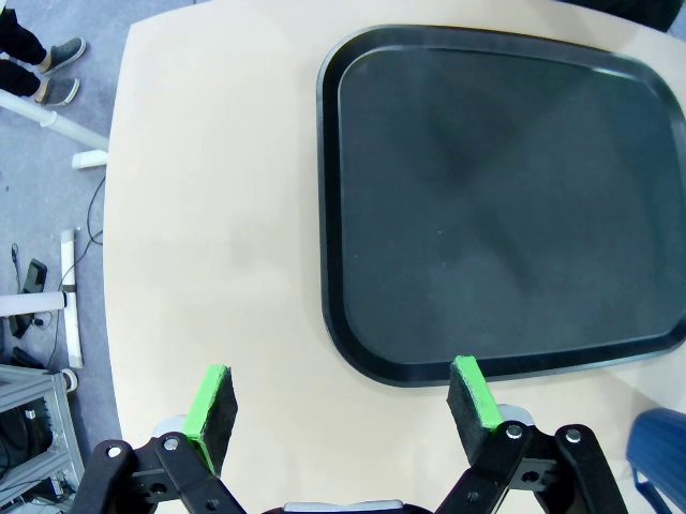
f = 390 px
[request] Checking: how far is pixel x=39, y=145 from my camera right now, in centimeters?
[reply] Approximately 117.2 cm.
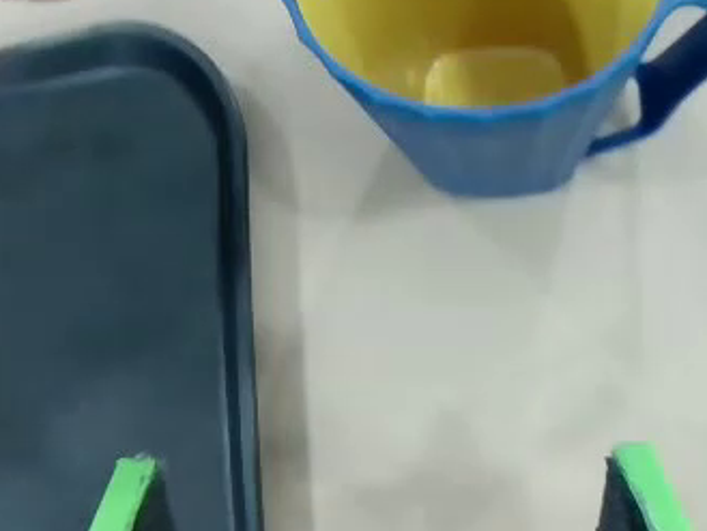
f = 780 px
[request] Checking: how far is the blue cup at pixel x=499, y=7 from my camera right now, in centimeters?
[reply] Approximately 22.5 cm.
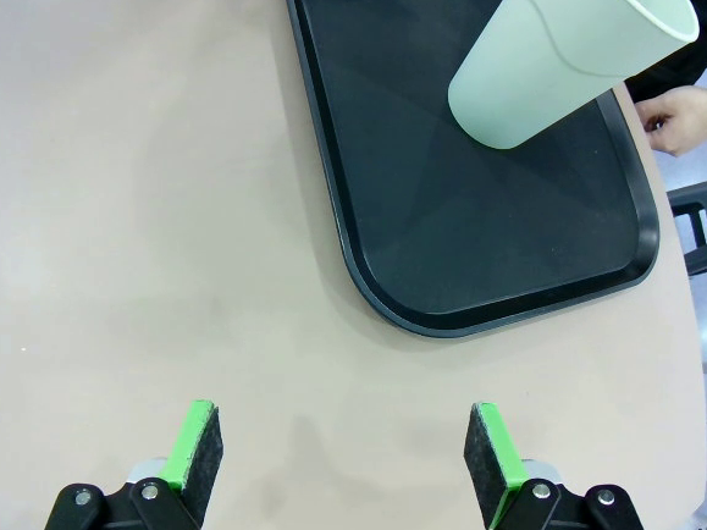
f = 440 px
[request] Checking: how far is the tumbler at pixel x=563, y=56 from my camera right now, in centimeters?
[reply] Approximately 17.8 cm.
